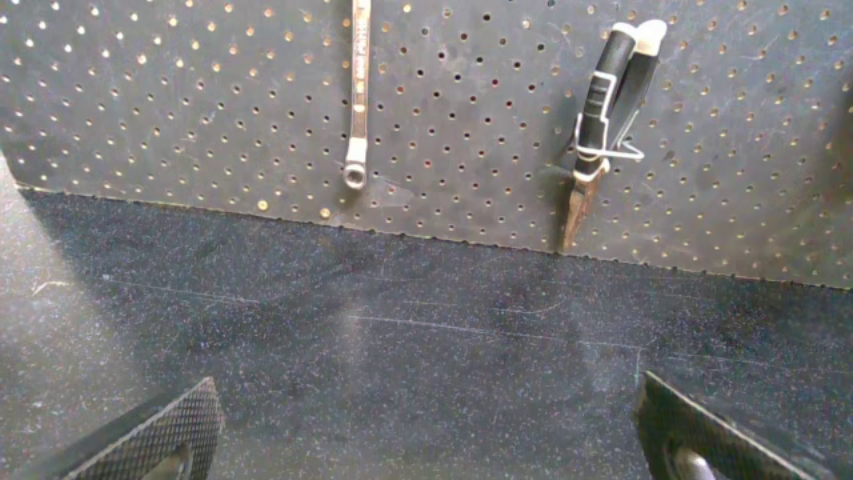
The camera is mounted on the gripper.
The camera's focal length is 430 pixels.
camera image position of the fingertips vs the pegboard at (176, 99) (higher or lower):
lower
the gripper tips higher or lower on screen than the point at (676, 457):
higher
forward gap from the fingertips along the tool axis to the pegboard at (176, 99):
24.4 centimeters
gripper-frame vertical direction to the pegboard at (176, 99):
up
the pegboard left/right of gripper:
left
